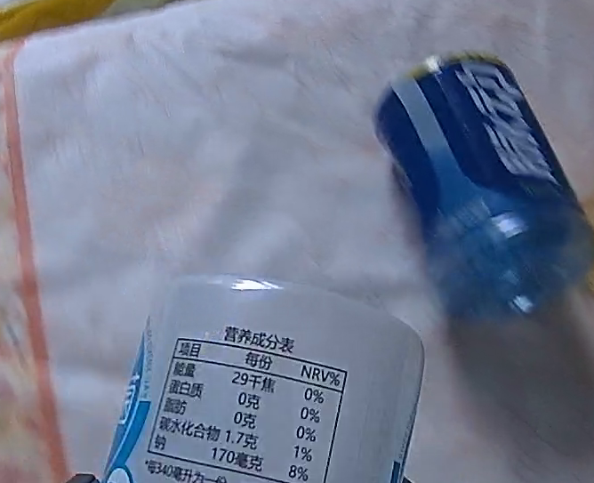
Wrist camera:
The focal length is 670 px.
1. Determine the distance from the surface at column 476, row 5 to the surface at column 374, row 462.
Looks like 30.6 centimeters.
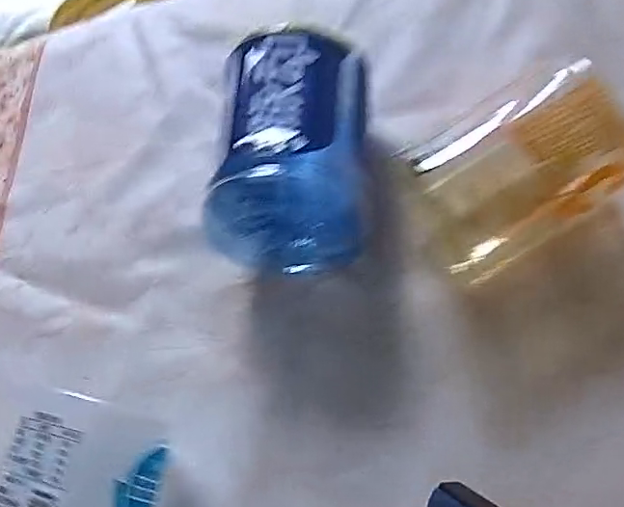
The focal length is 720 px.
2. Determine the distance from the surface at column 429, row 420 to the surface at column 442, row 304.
Looks like 4.6 centimeters.
